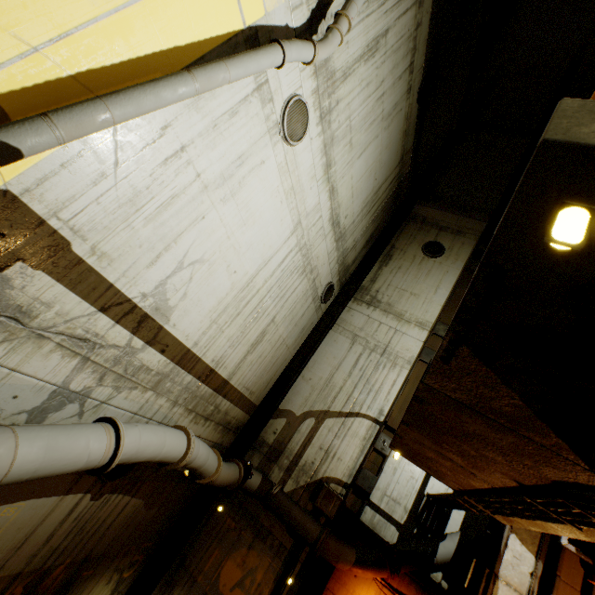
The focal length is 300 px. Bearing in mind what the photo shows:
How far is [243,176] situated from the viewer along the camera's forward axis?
16.5 feet

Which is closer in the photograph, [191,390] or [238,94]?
[238,94]

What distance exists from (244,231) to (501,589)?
7.21 meters

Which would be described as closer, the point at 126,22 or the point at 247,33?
the point at 126,22

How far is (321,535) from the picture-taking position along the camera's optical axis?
6766 millimetres

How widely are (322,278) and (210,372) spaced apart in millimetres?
4496

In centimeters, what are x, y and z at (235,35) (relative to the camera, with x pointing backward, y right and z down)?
(-395, -82, -348)

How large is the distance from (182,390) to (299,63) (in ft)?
21.0

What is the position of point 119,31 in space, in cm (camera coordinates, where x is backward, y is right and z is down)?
(-297, -178, -266)

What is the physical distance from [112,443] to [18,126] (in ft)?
10.7

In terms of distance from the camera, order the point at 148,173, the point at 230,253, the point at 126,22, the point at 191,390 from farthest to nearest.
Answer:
the point at 191,390, the point at 230,253, the point at 148,173, the point at 126,22

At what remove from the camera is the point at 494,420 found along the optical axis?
218 centimetres

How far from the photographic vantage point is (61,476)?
14.8ft

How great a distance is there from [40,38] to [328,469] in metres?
9.46

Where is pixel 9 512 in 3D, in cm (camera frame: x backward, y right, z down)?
(-406, -393, 294)

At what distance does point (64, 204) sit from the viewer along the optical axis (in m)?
3.17

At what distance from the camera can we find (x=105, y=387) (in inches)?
177

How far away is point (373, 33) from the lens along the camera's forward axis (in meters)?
6.40

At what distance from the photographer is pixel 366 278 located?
11.4 m

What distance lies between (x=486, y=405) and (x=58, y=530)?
667 cm

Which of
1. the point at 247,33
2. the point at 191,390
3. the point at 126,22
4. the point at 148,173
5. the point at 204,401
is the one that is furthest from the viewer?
the point at 204,401

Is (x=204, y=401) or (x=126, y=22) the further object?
(x=204, y=401)

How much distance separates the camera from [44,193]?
3.00m
